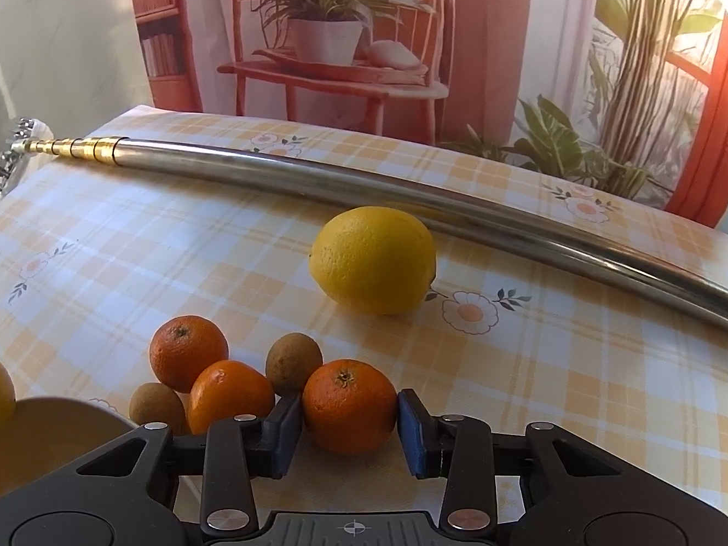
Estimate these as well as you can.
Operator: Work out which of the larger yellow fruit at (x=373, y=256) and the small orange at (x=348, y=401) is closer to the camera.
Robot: Looks like the small orange.
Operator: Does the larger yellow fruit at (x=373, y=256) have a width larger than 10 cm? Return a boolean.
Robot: False
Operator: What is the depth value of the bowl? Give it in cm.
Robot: It's 14.5 cm away.
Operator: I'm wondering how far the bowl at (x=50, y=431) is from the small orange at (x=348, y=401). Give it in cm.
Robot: Approximately 14.1 cm.
